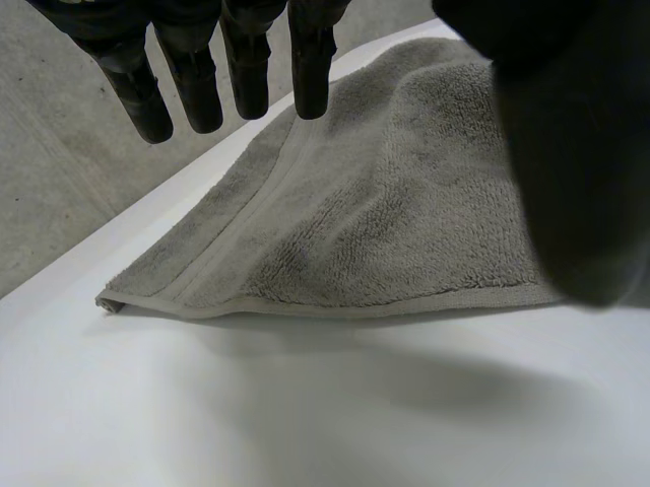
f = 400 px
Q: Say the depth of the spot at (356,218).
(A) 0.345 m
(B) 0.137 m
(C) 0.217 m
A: (C) 0.217 m
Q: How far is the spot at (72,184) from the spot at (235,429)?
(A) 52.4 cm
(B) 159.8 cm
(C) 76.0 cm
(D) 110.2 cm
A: (A) 52.4 cm
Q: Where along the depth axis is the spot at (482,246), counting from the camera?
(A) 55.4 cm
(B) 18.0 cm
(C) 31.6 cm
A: (B) 18.0 cm
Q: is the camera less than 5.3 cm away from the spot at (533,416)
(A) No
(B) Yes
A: (A) No
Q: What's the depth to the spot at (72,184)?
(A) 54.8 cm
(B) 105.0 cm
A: (A) 54.8 cm
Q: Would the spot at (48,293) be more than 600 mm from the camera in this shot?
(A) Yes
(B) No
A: (B) No
